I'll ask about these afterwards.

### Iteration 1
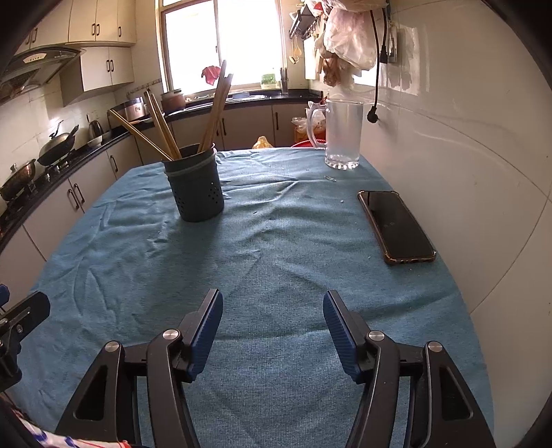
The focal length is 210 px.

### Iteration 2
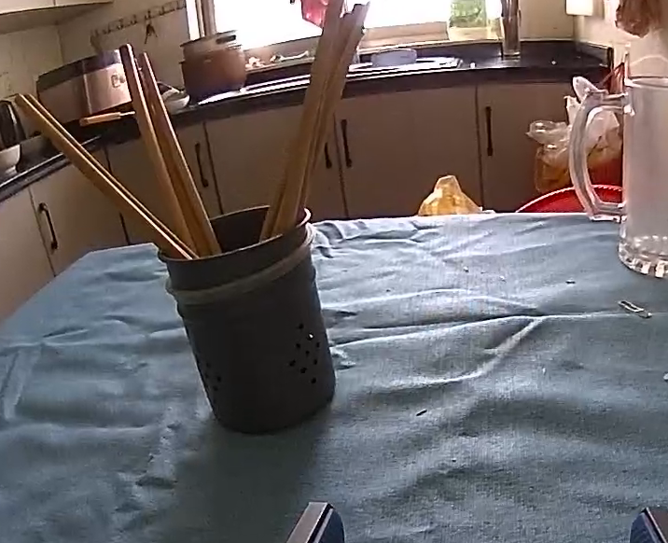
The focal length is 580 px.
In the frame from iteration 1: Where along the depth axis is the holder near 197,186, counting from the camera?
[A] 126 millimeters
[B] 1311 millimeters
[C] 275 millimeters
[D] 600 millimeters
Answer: C
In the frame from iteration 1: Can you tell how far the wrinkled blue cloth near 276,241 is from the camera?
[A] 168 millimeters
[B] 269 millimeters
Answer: B
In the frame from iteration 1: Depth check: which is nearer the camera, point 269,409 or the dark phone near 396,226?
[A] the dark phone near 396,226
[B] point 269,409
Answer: B
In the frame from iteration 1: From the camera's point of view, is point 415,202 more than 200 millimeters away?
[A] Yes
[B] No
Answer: A
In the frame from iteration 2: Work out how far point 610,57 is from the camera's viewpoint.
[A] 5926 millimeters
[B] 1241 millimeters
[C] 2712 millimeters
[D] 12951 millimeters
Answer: B
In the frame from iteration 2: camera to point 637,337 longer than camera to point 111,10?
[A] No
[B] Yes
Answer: A
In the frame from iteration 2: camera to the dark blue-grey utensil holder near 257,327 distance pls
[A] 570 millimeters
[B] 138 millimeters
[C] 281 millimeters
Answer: C
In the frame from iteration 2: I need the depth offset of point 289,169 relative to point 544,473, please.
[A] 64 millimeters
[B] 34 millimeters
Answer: A
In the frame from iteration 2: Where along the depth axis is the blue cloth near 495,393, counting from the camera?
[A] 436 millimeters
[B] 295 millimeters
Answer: B
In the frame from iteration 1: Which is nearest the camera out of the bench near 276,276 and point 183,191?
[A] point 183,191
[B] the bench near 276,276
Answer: B
